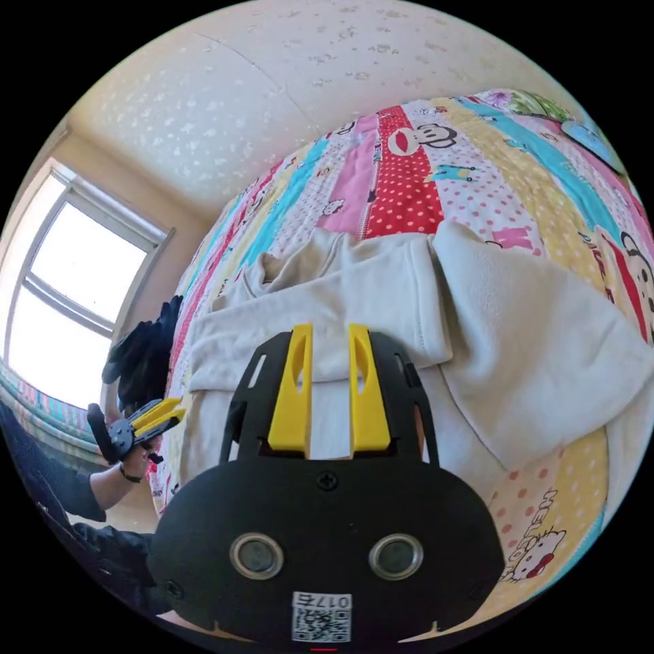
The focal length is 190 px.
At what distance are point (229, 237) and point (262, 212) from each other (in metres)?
0.21

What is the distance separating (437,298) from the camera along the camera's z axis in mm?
107

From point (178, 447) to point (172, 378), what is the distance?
22.7 centimetres

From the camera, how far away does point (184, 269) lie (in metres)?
1.20

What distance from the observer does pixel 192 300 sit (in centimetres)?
58.1

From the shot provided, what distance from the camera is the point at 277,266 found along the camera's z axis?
27.1cm

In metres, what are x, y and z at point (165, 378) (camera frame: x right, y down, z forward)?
(-0.551, 0.159, 0.508)

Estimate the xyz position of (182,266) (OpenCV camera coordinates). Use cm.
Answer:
(-111.6, -51.0, 118.2)

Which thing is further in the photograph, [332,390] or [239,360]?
[239,360]

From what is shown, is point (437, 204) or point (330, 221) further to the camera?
point (330, 221)

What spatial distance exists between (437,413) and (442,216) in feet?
0.64

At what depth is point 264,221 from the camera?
0.44m

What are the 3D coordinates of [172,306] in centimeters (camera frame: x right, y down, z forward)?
(-69.1, -11.5, 69.3)

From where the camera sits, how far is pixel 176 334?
1.907 feet

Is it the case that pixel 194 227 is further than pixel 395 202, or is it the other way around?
pixel 194 227

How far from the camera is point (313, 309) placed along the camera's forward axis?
185 millimetres

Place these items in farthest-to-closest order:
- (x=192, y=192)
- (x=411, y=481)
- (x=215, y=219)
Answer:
(x=215, y=219) > (x=192, y=192) > (x=411, y=481)

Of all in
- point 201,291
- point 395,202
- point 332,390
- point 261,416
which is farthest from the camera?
point 201,291

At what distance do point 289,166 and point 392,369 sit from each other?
87.7 cm

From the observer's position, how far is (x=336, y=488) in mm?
42

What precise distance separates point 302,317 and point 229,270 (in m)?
0.35

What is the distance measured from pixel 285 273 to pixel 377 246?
0.371ft

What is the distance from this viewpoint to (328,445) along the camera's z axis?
143 millimetres
